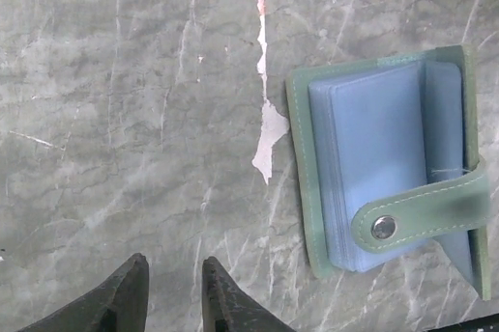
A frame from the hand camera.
fingertip plane to the sage-green folding card holder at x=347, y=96: 3.3 inches.
the sage-green folding card holder lateral side vs the fingertips: Right.
